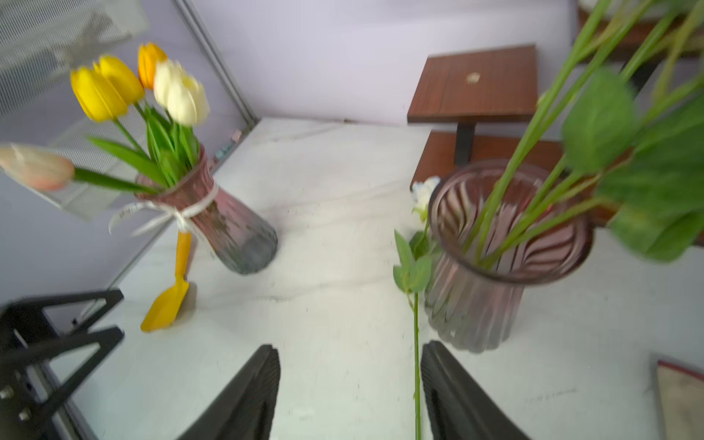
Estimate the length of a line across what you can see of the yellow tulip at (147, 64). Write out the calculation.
True span ≈ 4.1 cm
Endpoints: (140, 81), (156, 45)
Apparent span = √((156 − 140)² + (81 − 45)²) = 39 px
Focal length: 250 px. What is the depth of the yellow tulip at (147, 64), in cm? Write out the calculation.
Distance from the camera = focal length × true span / apparent span = 250 × 4.1 / 39 = 26.3 cm
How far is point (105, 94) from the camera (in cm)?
24.0
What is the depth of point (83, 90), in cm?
23.4
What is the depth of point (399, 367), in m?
0.319
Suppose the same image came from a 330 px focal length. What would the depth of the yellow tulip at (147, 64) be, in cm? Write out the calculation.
Distance from the camera = focal length × true span / apparent span = 330 × 4.1 / 39 = 34.7 cm
